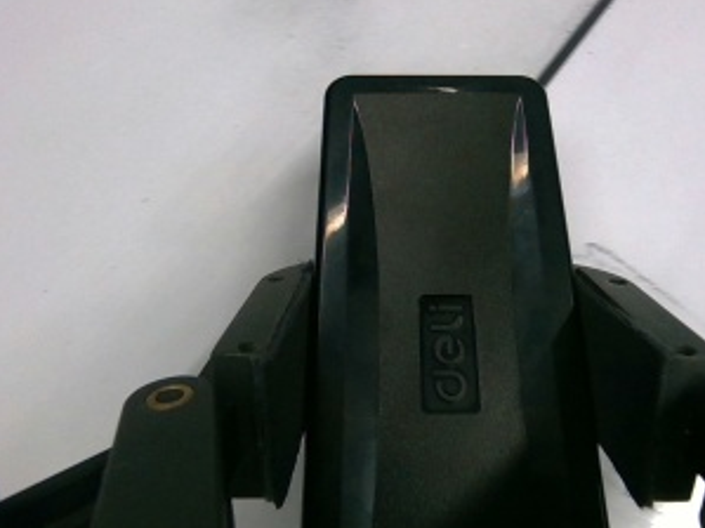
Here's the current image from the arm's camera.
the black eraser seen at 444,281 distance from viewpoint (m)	0.081
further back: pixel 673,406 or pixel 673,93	pixel 673,93
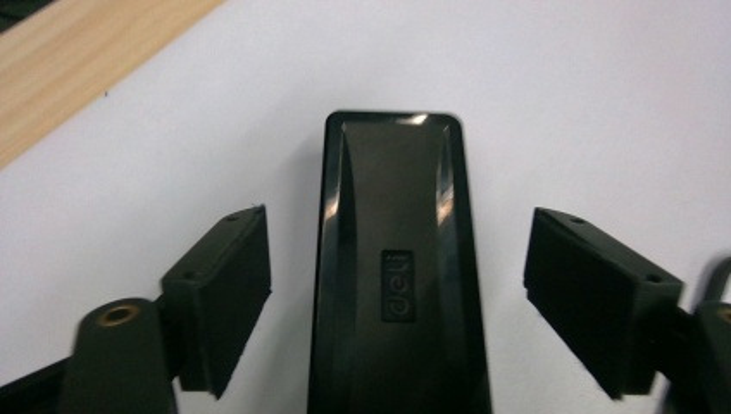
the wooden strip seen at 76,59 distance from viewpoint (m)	0.195
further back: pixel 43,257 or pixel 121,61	pixel 121,61
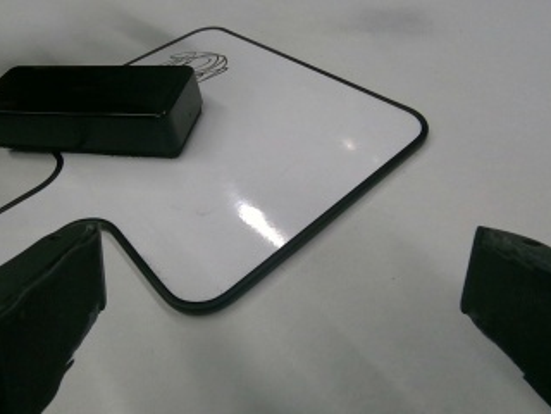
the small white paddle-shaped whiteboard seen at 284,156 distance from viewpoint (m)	0.195
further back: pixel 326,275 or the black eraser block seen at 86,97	black eraser block seen at 86,97
